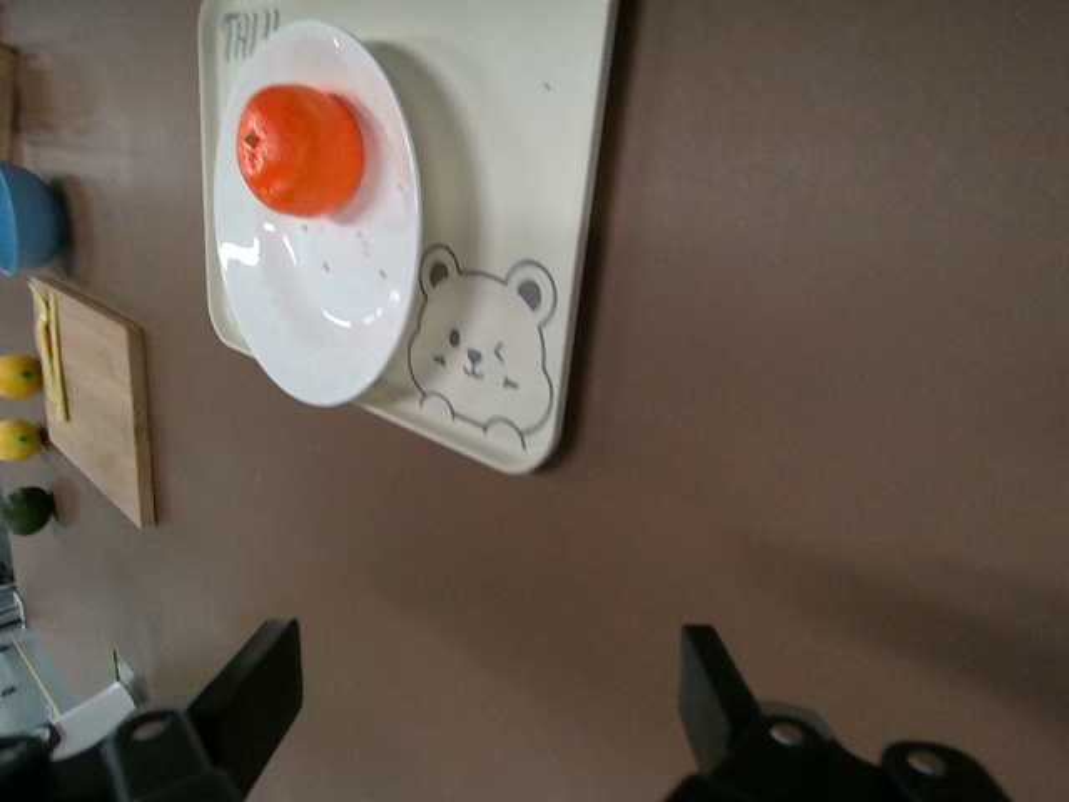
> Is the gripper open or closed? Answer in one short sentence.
The gripper is open, with its two jaws wide apart.
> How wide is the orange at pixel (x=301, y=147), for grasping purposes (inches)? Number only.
2.8
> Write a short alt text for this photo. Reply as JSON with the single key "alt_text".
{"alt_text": "An orange fruit on a white plate, resting on a cream tray with a winking bear drawing, seen from above a brown surface."}
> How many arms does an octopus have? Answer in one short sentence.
An octopus has eight arms.
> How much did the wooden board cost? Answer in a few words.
Can't tell from the photo.
